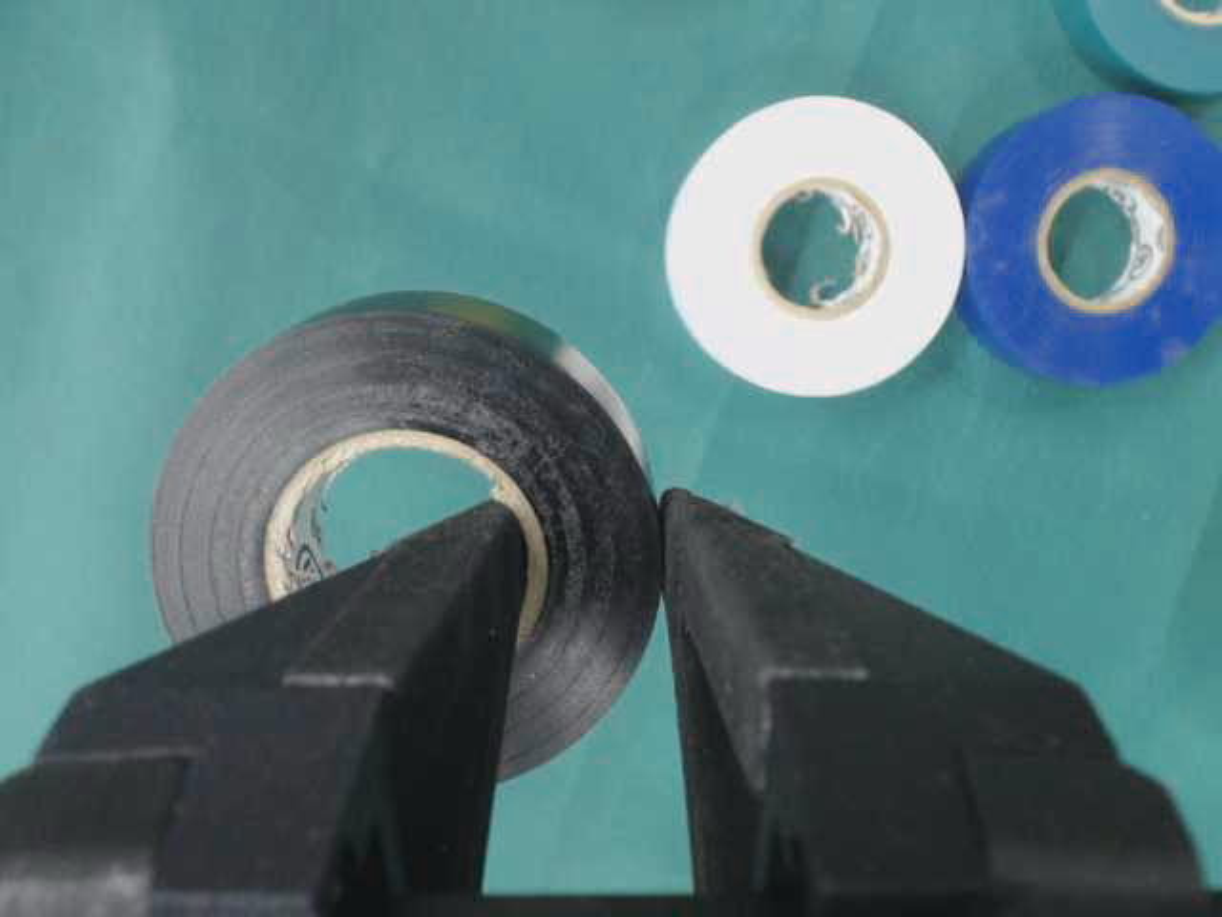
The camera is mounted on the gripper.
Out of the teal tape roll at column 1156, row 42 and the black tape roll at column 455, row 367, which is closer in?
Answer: That would be the black tape roll.
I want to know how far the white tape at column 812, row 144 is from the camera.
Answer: Roughly 30.6 cm from the viewpoint.
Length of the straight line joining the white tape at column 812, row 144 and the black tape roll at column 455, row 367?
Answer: 18.3 cm or so.
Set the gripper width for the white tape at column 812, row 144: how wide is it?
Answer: Roughly 7.4 cm.
